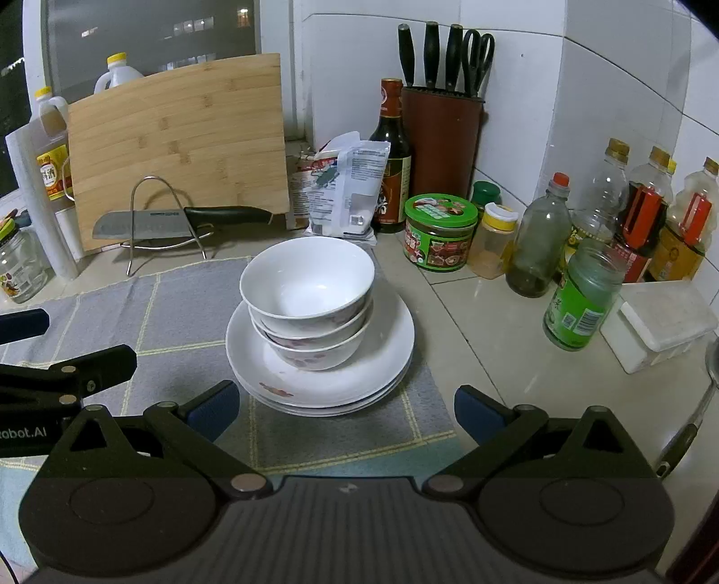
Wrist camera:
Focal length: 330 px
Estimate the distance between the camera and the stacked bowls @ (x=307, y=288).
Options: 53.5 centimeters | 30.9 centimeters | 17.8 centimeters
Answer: 30.9 centimeters
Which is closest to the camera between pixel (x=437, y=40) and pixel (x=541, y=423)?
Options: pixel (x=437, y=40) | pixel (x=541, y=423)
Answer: pixel (x=541, y=423)
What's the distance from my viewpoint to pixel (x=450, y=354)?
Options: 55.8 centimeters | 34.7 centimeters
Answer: 34.7 centimeters
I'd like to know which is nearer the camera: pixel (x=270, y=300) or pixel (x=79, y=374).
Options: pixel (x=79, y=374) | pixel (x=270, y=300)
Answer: pixel (x=79, y=374)
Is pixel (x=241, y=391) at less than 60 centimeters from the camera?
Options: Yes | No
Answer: Yes
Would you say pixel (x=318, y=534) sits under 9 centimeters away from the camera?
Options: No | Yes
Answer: Yes
